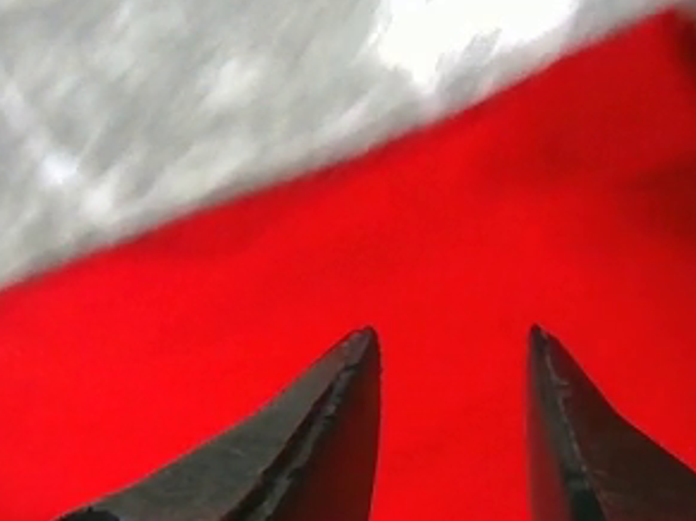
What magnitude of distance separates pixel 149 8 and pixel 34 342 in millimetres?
133

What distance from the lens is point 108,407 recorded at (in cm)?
29.5

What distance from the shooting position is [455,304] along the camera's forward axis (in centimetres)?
19.7

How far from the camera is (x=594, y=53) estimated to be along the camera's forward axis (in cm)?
15.7

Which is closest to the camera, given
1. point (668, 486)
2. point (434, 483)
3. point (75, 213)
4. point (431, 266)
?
point (668, 486)

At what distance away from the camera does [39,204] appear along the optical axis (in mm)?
281

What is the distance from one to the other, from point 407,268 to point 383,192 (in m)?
0.017

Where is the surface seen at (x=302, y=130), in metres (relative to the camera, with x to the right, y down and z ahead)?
(-0.009, -0.028, 0.207)

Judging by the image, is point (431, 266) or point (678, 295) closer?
point (678, 295)

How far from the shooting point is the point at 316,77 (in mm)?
198

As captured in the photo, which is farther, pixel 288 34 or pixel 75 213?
pixel 75 213

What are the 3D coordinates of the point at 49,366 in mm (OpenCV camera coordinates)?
(-91, 33, 308)

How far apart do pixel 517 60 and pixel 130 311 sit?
0.480 feet

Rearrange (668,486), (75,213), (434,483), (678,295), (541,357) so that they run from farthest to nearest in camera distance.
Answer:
1. (75,213)
2. (434,483)
3. (678,295)
4. (541,357)
5. (668,486)

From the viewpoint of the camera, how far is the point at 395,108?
0.621 ft

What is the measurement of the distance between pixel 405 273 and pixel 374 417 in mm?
57

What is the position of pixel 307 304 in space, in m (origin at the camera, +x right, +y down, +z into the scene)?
(-0.009, 0.010, 0.226)

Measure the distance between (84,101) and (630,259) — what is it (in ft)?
0.486

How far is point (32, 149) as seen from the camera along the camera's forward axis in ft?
0.887

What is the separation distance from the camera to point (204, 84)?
21.9 centimetres

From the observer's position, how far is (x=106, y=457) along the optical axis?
12.15 inches

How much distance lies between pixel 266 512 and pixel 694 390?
0.373 feet
